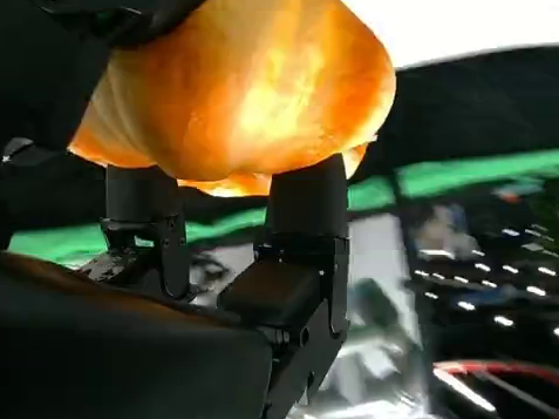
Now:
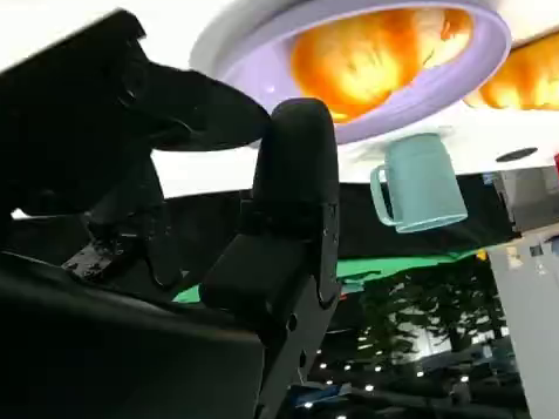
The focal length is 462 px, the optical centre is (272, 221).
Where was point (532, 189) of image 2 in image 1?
out of view
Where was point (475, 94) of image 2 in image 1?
out of view
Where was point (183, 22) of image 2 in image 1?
out of view
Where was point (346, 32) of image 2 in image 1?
out of view
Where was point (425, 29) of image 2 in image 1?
out of view
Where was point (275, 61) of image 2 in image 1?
out of view
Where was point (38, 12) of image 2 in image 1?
out of view
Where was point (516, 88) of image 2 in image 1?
out of view
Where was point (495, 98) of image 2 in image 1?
out of view
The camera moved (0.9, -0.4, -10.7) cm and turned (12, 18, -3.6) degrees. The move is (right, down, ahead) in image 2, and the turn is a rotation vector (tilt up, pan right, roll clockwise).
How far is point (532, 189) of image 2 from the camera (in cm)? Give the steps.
Same point in image 1: out of view, so can't triangulate
Estimated depth: about 202.8 cm
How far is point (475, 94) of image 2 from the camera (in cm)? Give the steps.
Same point in image 1: out of view, so can't triangulate
Estimated depth: about 35.0 cm
